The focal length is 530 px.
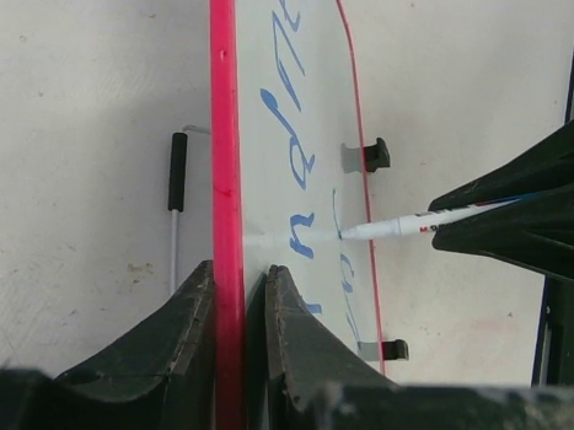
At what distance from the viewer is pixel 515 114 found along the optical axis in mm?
560

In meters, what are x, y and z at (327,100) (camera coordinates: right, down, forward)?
(0.023, -0.066, 0.305)

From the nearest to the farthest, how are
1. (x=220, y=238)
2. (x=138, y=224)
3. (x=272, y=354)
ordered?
(x=272, y=354), (x=220, y=238), (x=138, y=224)

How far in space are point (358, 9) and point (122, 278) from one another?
1.058 ft

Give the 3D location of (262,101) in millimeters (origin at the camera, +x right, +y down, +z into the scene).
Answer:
(-8, -35, 164)

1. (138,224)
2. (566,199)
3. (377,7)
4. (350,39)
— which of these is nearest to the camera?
(566,199)

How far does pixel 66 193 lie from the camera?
0.32 meters

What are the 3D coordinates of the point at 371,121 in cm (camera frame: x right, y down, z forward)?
(7.1, -8.0, 45.5)

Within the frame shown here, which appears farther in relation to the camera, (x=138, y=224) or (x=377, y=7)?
(x=377, y=7)

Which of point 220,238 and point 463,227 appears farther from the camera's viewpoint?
point 463,227

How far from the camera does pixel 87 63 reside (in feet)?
1.12

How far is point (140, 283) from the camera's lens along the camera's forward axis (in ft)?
1.06

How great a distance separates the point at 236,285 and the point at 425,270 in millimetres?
345

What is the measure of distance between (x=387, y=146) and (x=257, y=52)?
305 millimetres

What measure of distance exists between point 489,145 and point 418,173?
4.22 inches

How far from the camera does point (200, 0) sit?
15.74 inches

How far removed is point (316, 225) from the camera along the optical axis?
22.5cm

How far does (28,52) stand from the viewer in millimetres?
324

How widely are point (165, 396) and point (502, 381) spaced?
45.1 cm

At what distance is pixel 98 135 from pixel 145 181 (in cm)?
4.1

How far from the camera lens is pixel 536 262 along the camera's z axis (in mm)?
257

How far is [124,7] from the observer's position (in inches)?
14.39

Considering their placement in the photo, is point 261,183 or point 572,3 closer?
point 261,183
